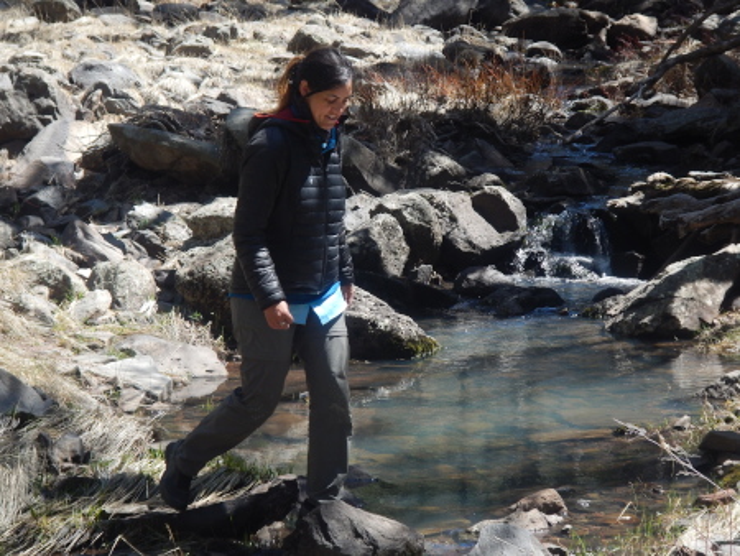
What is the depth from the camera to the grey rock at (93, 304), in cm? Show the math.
Opposite edges: (71, 317), (111, 295)
Real span parallel to the image plane ≈ 22.2 cm
Apparent span = √((111 − 71)² + (317 − 295)²) = 46 px
Focal length ≈ 2490 px
Depth = focal length × real span ÷ apparent span = 2490 × 22.2 ÷ 46 = 1201.7 cm
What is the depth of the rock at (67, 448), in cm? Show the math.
Opposite edges: (49, 452), (89, 452)
Real span parallel to the image plane ≈ 14.8 cm
Apparent span = 89 − 49 = 40 px
Depth = focal length × real span ÷ apparent span = 2490 × 14.8 ÷ 40 = 921.3 cm
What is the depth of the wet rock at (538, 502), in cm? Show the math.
Opposite edges: (509, 506), (567, 511)
Real span parallel to the image plane ≈ 20.9 cm
Apparent span = √((567 − 509)² + (511 − 506)²) = 58 px
Depth = focal length × real span ÷ apparent span = 2490 × 20.9 ÷ 58 = 897.3 cm
